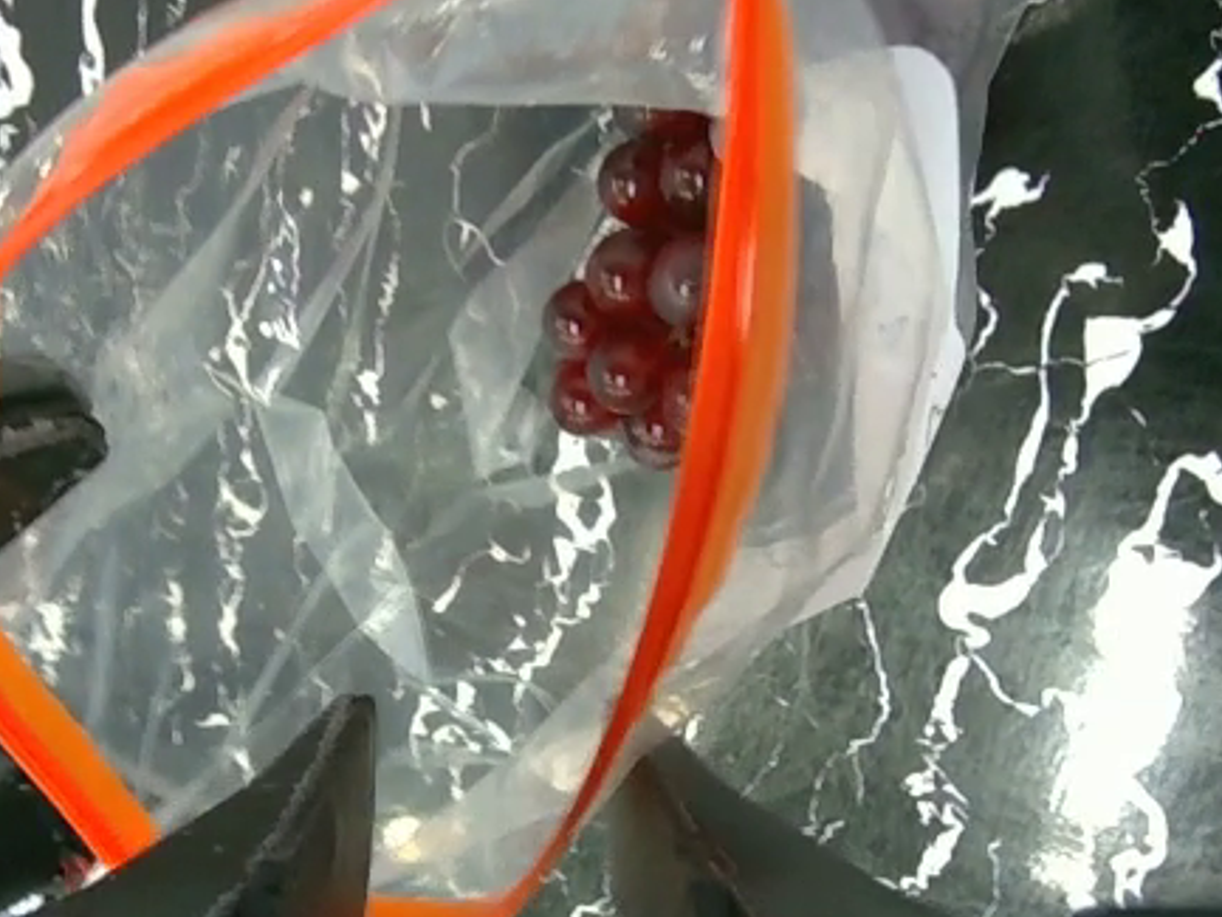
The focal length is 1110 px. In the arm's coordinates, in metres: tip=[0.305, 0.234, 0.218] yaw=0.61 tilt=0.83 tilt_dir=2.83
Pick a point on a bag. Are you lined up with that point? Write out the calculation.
Bag: pixel (292, 246)
Going straight down, the gripper lands at: (889, 497)
Offset right in the picture: about -0.220 m
Offset up in the picture: about 0.076 m
Picture right, in the arm's axes = (cos(yaw), sin(yaw)) = (cos(0.61), sin(0.61)) = (0.820, 0.573)
Picture up, in the arm's axes = (-sin(yaw), cos(yaw)) = (-0.573, 0.820)
Move = offset right * picture right + offset up * picture up = -0.220 * (0.820, 0.573) + 0.076 * (-0.573, 0.820) = (-0.224, -0.064) m
New position = tip + move = (0.305, 0.234) + (-0.224, -0.064) = (0.081, 0.170) m
Length of the move = sqrt((-0.224)^2 + (-0.064)^2) = 0.233 m
Lined up (within 0.02 m)? 0.233 >= 0.02, so no
